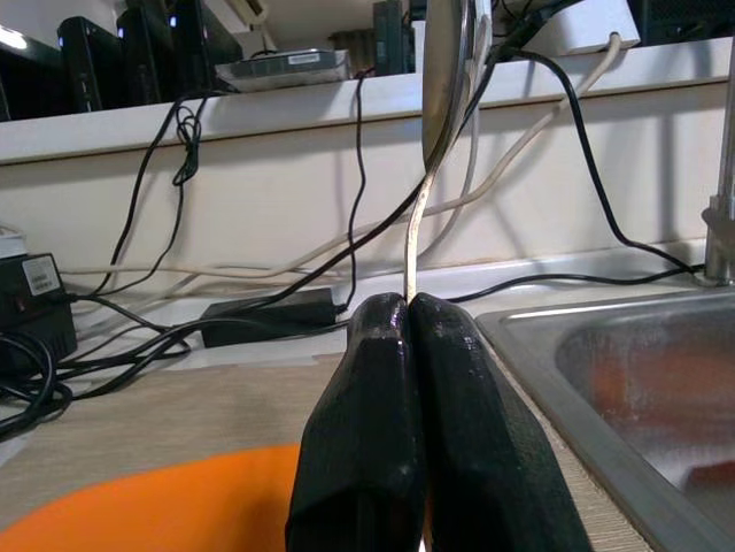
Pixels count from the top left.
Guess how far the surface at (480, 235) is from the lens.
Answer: 524 mm
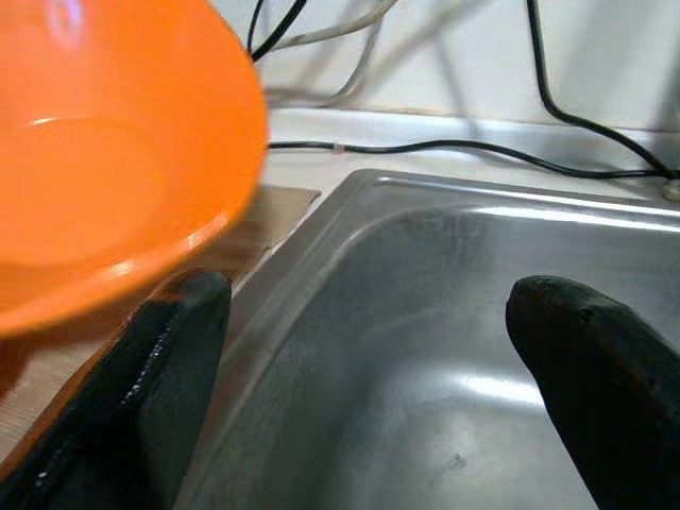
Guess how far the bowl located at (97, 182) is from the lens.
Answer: 211 mm
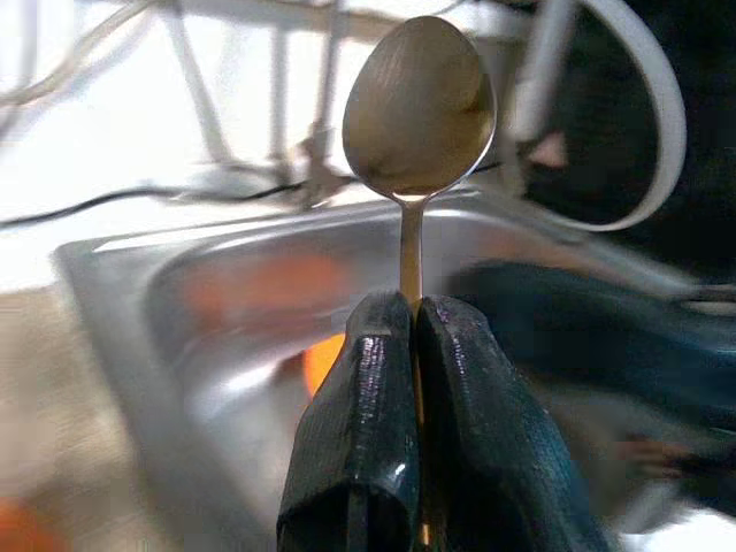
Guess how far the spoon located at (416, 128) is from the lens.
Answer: 134 mm
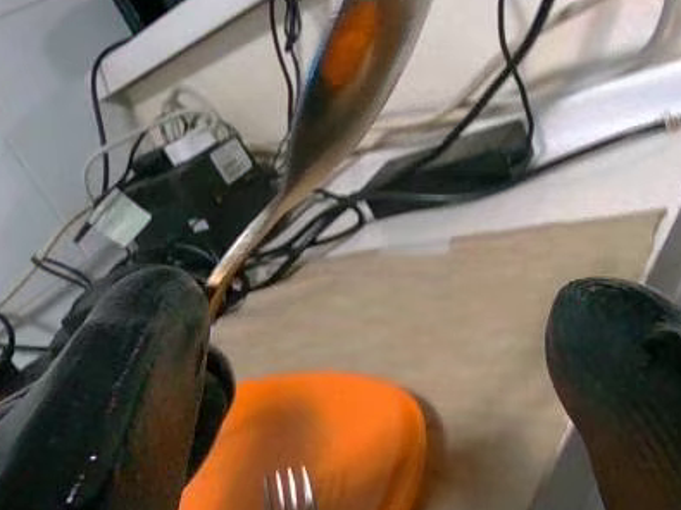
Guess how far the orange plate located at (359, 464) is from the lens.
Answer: 294 mm
